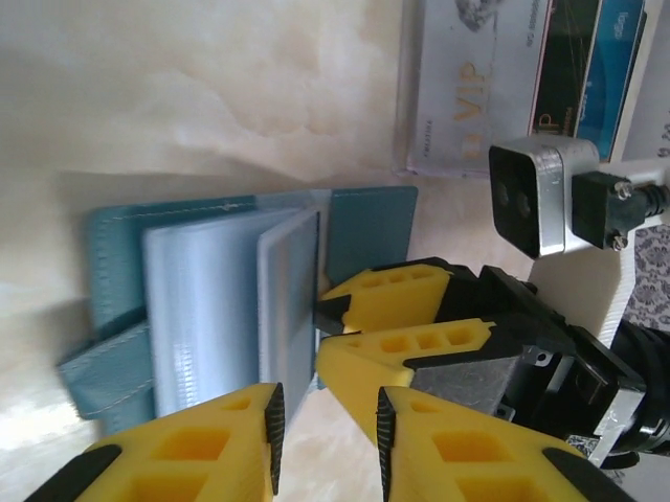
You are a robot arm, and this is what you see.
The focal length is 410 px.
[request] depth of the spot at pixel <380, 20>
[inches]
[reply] 7.3 in.
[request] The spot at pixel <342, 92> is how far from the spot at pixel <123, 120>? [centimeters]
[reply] 9.5 cm.
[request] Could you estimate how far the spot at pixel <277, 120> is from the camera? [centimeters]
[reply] 16.0 cm.
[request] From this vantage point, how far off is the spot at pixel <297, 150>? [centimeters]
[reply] 17.1 cm.
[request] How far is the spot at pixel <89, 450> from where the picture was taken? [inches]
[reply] 2.5 in.
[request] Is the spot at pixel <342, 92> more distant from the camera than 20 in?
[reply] No.
